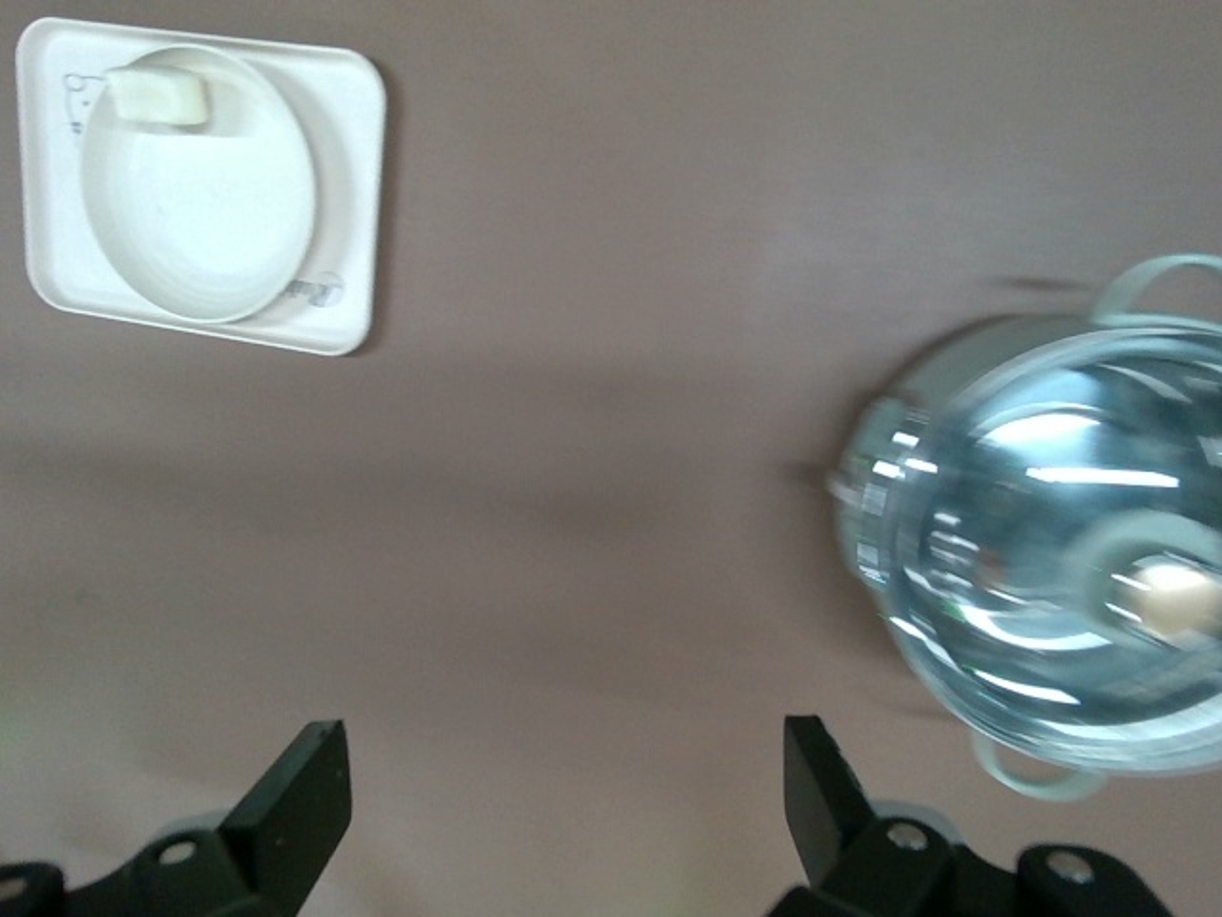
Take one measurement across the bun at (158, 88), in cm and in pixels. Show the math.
True size ≈ 3.8 cm
Opposite edges: (157, 124), (159, 67)
Size in the image = √((159 − 157)² + (124 − 67)²) = 57 px
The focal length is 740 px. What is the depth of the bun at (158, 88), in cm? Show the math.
Distance from the camera = focal length × true size ÷ size in the image = 740 × 3.8 ÷ 57 = 49.3 cm
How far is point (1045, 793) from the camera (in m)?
0.441
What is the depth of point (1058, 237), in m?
0.473
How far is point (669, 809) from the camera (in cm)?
61.1
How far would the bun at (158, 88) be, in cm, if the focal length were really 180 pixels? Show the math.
Distance from the camera = focal length × true size ÷ size in the image = 180 × 3.8 ÷ 57 = 12.0 cm
